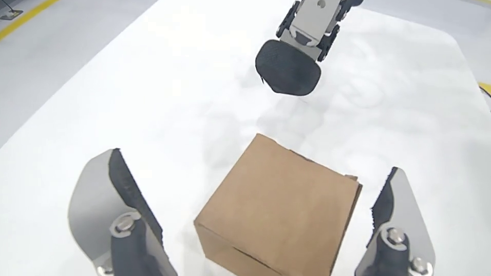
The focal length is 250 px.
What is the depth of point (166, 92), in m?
0.311
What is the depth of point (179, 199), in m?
0.232
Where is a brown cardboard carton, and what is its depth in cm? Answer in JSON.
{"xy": [273, 223], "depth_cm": 14.9}
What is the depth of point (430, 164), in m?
0.296
